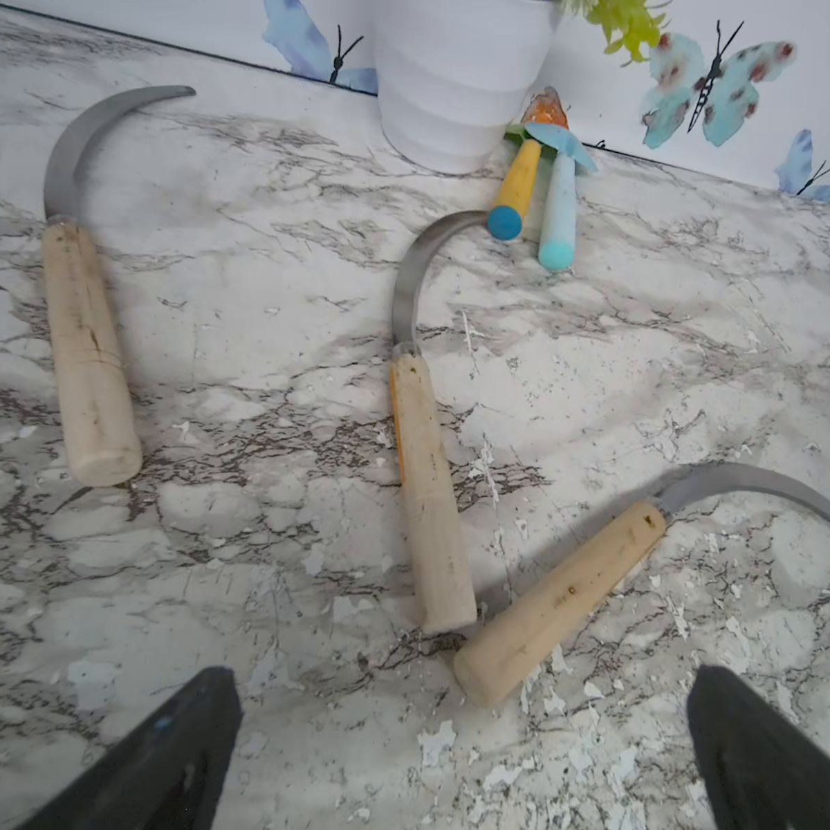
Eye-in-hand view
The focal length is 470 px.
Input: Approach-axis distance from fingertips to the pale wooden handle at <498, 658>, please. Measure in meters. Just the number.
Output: 0.060
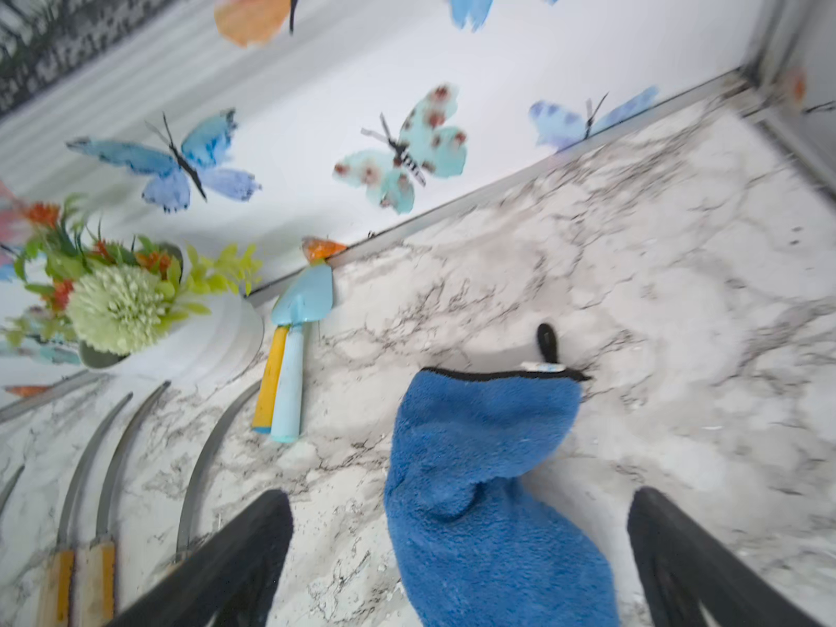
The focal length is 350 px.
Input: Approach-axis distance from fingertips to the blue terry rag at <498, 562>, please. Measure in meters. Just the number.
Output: 0.060
